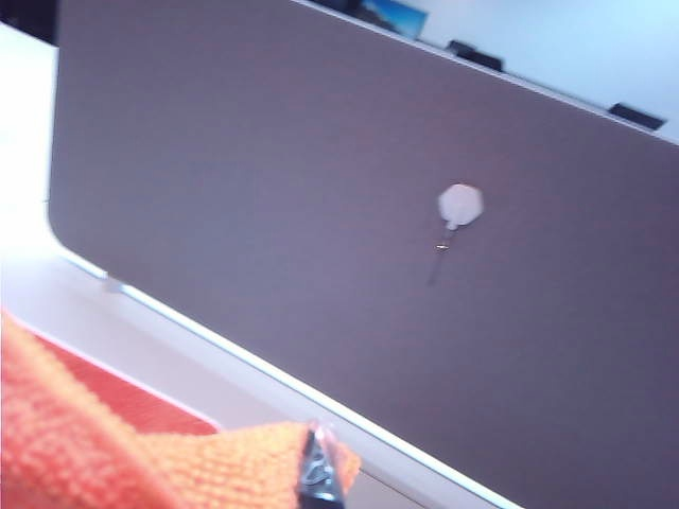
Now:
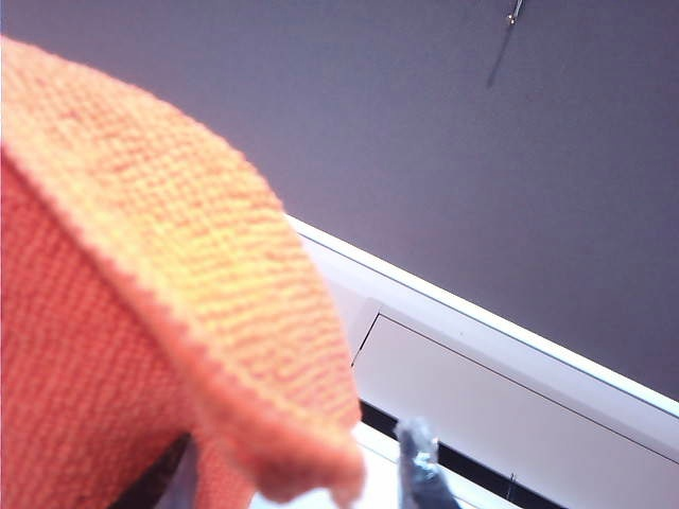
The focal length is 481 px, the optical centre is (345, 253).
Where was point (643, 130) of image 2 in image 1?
[541, 324]
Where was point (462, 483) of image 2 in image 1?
out of view
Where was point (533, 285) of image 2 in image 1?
[474, 438]
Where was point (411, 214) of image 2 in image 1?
[375, 372]
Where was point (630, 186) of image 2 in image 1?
[538, 363]
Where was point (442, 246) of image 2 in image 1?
[401, 400]
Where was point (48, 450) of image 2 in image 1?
out of view
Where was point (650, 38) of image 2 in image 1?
[537, 264]
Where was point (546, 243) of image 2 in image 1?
[482, 403]
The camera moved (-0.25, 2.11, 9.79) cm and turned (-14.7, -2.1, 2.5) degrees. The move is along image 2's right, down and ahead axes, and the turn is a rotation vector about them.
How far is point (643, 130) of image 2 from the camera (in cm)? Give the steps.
Match in image 1: (541, 324)
Lens distortion: small
Corrected for the turn = (541, 324) rotated by (14.7, 2.1, -2.5) degrees = (562, 191)
Shift in x = 562 - 643 = -81 px
Pixels from centre = 562 - 345 = 217 px
Depth = (focal length * move right - pixels from centre * move ahead) / shift = (481 * (-0.25) - 217 * 9.79) / (-81) = (-120.25 - 2124.43) / (-81) = -2244.68 / (-81) = 27.7 cm
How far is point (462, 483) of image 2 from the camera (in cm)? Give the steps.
Match in image 1: out of view, so can't triangulate
Estimated depth ≈ 29.6 cm
